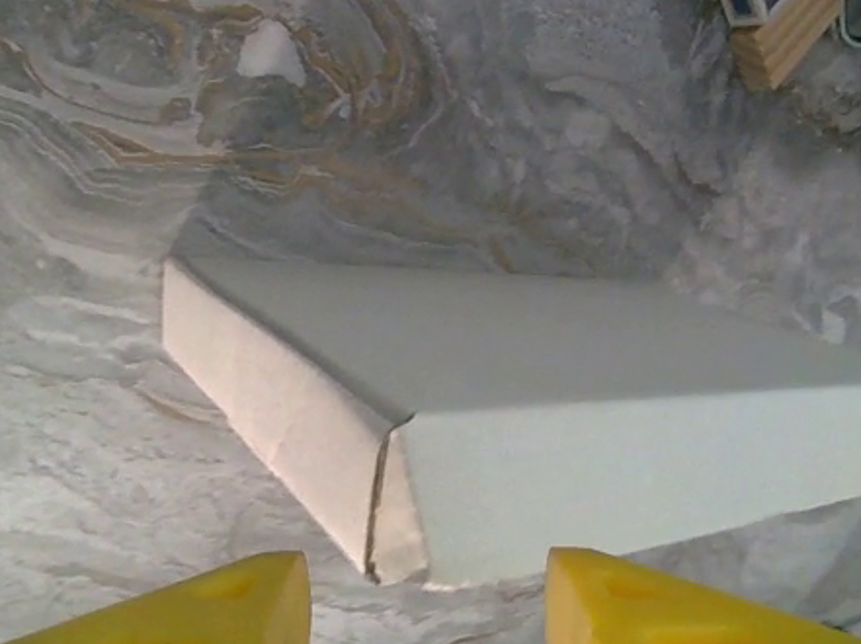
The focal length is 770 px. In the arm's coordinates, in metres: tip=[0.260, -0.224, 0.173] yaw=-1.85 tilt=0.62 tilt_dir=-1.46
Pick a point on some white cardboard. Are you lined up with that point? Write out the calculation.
White cardboard: at (467, 424)
Going straight down, the gripper lands at: (125, 323)
Offset right in the image ≈ 0.026 m
Offset up in the image ≈ 0.006 m, ignoring height (the point only appears below the landing spot because of the viewpoint)
Image right, in the arm's axes = (cos(yaw), sin(yaw)) = (cos(-1.85), sin(-1.85)) = (-0.276, -0.961)
Image up, in the arm's axes = (-sin(yaw), cos(yaw)) = (0.961, -0.276)
Move = offset right × image right + offset up × image up = 0.026 × (-0.276, -0.961) + 0.006 × (0.961, -0.276) = (-0.001, -0.027) m
New position = tip + move = (0.260, -0.224) + (-0.001, -0.027) = (0.259, -0.251) m
Distance to move = √((-0.001)² + (-0.027)²) = 0.027 m
Lined up (within 0.02 m)? 0.027 ≥ 0.02, so no
